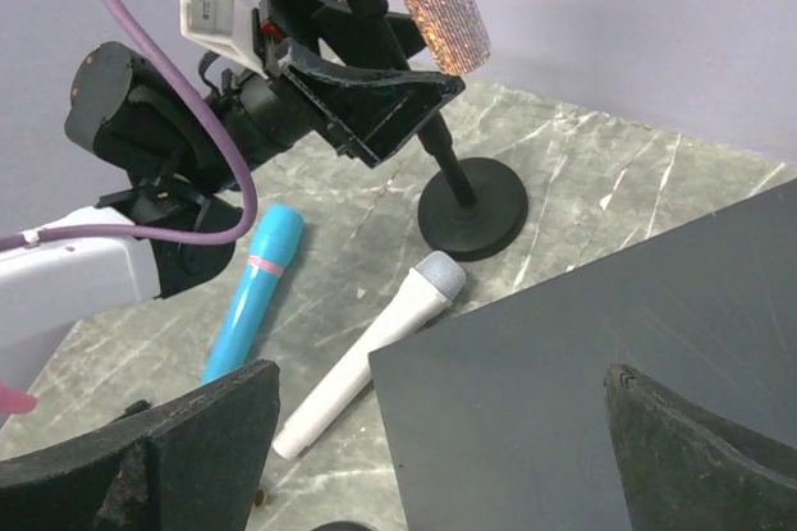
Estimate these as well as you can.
TCP approach offset of the glittery microphone located at (444, 39): 26.8 centimeters
